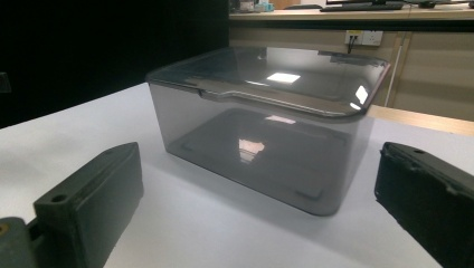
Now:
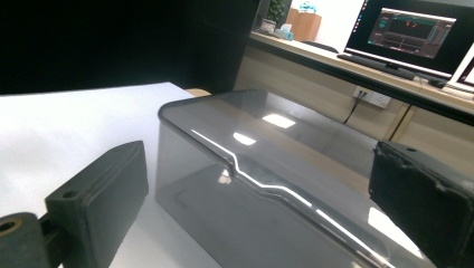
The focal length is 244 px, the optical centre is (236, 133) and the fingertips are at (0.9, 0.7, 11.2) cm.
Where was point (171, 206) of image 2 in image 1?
[180, 152]
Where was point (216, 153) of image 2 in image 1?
[189, 86]
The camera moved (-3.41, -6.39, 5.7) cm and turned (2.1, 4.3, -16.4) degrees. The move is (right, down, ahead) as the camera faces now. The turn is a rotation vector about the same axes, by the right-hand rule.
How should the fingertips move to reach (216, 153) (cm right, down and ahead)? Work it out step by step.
Match in image 1: (189, 86)
Lens distortion: small
Without the rotation = (189, 86) rotated by (-2.1, -4.3, 16.4) degrees = (185, 80)
Shift in y = 80 − 153 = -73 px
Pixels from centre = 80 − 133 = -53 px
Depth = (focal length × move down − pixels from centre × move ahead) ÷ shift = (244 × (-6.39) − (-53) × 5.7) ÷ (-73) = (-1559.16 − (-302.1)) ÷ (-73) = -1257.06 ÷ (-73) = 17.2 cm
Right of the camera = (x − centre x) × depth ÷ focal length = (216 − 236) × 17.2 ÷ 244 = -1.4 cm
Down from the camera = (y − centre y) × depth ÷ focal length = (153 − 133) × 17.2 ÷ 244 = 1.4 cm
Offset = (right, down, depth) − fingertips = (-1.4, 1.4, 17.2) − (0.9, 0.7, 11.2) = (-2.3, 0.7, 6.0) cm
Between the fingers? no
